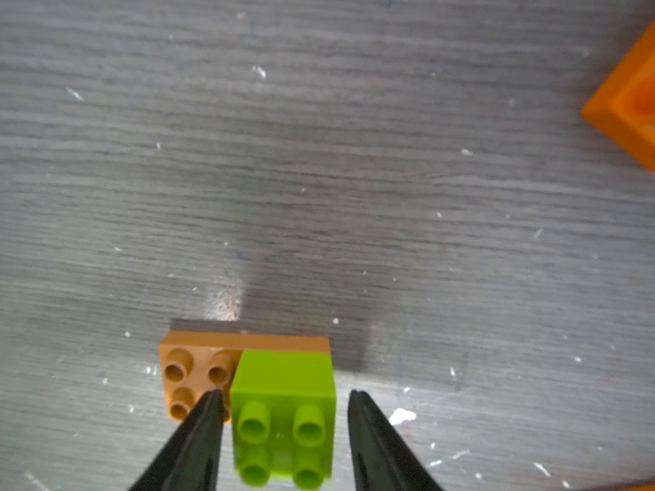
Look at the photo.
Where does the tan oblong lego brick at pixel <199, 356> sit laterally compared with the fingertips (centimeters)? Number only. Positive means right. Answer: -3.5
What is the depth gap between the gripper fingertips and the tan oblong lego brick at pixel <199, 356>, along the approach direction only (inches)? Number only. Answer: 0.4
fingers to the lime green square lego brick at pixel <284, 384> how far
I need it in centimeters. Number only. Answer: 1.3
